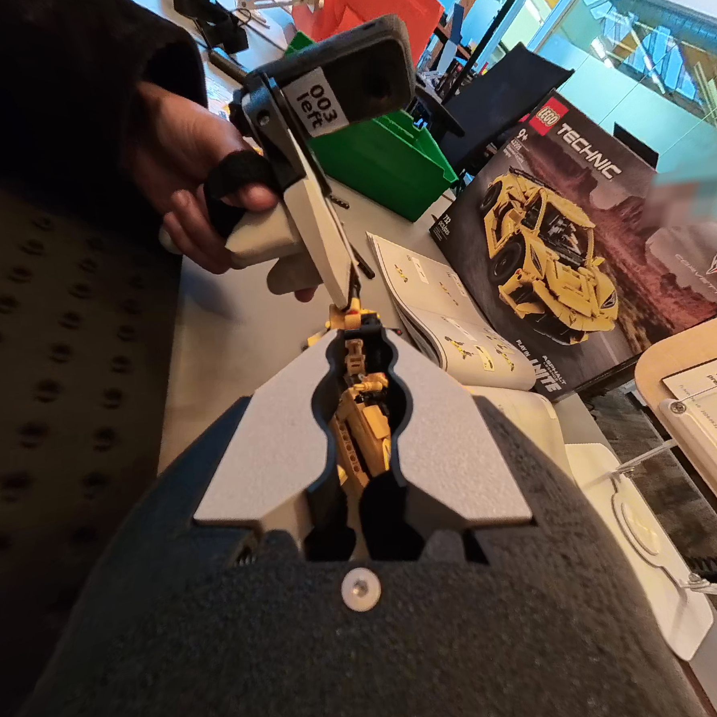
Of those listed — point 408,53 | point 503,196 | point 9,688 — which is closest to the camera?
point 9,688

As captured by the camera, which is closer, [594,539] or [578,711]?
[578,711]

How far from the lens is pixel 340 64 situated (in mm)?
202

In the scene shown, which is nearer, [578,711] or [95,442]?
[578,711]

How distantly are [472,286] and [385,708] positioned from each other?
57.9 centimetres

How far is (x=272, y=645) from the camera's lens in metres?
0.043

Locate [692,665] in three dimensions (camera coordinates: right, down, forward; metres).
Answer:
(0.337, 0.309, 0.308)

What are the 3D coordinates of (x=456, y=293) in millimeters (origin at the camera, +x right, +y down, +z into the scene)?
(160, -103, 524)

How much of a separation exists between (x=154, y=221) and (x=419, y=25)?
0.990 m

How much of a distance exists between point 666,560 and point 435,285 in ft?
1.521

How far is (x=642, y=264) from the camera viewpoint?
15.35 inches

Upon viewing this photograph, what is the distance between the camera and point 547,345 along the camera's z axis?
46.7 centimetres

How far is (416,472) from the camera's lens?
2.80 inches

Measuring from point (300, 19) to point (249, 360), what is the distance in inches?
46.00

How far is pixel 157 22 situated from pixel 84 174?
10.0 centimetres

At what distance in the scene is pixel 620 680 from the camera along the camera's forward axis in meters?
0.039

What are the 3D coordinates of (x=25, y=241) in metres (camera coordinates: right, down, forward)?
(-0.180, -0.063, 0.182)

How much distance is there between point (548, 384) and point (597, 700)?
493mm

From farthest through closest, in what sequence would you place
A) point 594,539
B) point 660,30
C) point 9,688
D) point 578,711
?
point 660,30 → point 9,688 → point 594,539 → point 578,711

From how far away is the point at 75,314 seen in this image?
0.176 m

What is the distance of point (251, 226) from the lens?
176 mm

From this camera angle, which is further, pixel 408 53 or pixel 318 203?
pixel 408 53

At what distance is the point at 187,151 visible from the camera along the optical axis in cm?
19.9
